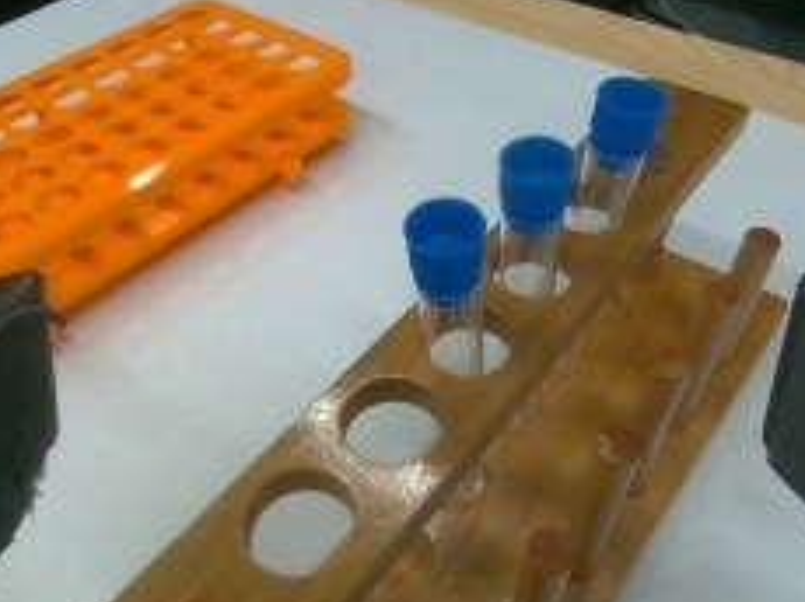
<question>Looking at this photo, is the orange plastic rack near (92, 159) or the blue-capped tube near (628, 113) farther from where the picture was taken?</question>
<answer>It's the orange plastic rack.</answer>
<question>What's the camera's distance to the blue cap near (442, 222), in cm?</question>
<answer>It's roughly 16 cm from the lens.</answer>
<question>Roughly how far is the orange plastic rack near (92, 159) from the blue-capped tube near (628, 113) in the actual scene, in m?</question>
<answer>It's about 0.22 m.</answer>
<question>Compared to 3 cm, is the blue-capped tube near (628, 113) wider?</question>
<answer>no</answer>
